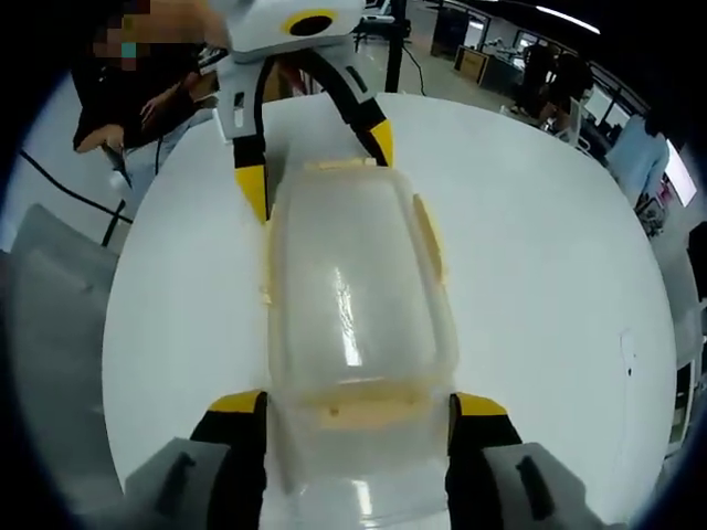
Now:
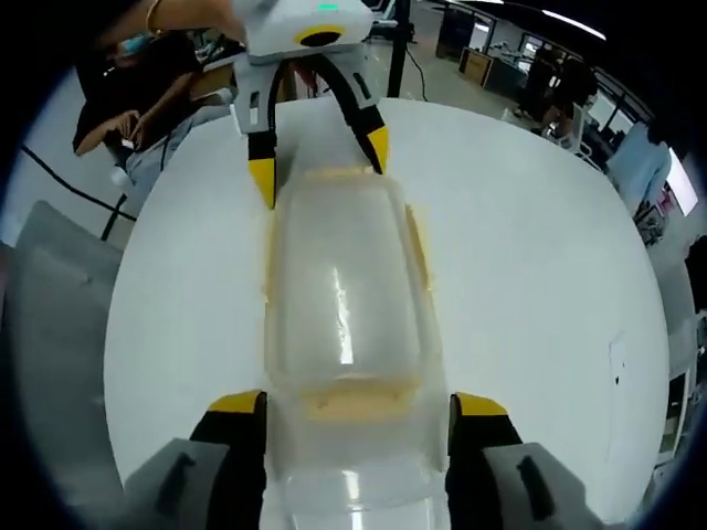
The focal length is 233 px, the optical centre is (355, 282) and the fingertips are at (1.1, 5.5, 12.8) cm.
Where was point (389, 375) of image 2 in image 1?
[400, 379]
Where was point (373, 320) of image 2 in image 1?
[381, 319]
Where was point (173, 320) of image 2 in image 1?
[168, 320]
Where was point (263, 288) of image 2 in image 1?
[262, 288]
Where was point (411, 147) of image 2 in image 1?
[414, 140]
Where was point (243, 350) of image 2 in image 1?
[242, 350]
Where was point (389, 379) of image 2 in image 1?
[400, 382]
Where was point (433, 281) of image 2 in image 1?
[447, 274]
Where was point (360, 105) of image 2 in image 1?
[358, 99]
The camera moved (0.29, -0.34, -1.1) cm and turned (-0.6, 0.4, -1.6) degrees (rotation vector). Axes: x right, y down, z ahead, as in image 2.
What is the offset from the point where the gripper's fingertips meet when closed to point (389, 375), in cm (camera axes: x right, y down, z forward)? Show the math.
Match in image 1: (400, 379)
Lens distortion: small
With the camera's turn undone = (400, 379) rotated by (0.6, -0.4, 1.6) degrees = (395, 377)
Parallax in x = 395 − 389 = 6 px, too small to triangulate
Depth ≈ 13.7 cm
Right of the camera ≈ 2.1 cm
Down from the camera ≈ 5.8 cm
From the fingertips = (right, down, depth) − fingertips = (2.1, 5.8, 13.7) − (1.1, 5.5, 12.8) = (1.0, 0.3, 0.9) cm
Between the fingers? maybe
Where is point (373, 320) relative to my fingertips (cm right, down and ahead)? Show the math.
Match in image 1: (381, 319)
Lens distortion: small
With the camera's turn undone = (381, 319) rotated by (0.6, -0.4, 1.6) degrees = (378, 317)
Parallax in x = 378 − 373 = 5 px, too small to triangulate
Depth ≈ 15.1 cm
Right of the camera = (x − centre x) × depth ÷ focal length = (373 − 355) × 15.1 ÷ 233 = 1.2 cm
Down from the camera = (y − centre y) × depth ÷ focal length = (320 − 282) × 15.1 ÷ 233 = 2.5 cm
From the fingertips = (right, down, depth) − fingertips = (1.2, 2.5, 15.1) − (1.1, 5.5, 12.8) = (0.1, -3.0, 2.3) cm
Between the fingers? no
